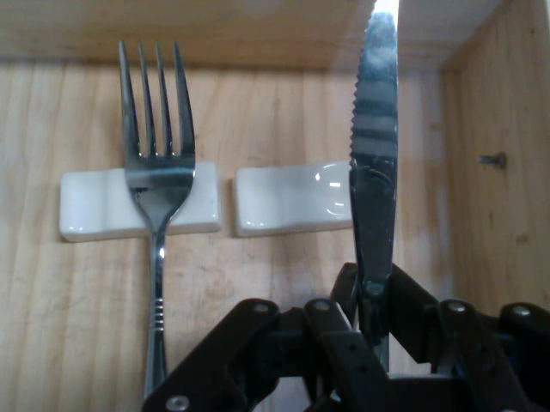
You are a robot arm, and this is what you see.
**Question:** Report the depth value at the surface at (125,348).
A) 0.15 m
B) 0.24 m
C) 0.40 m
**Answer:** B

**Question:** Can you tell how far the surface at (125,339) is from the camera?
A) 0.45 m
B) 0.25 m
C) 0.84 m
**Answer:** B

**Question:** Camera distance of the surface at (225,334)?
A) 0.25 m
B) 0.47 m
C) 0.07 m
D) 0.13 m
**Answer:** D

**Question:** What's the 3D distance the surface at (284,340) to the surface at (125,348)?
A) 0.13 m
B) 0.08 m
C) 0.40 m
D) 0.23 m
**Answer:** A

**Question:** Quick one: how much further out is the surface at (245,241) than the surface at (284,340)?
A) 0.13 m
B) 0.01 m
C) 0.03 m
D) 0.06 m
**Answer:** A

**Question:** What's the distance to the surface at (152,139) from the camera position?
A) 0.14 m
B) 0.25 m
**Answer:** B

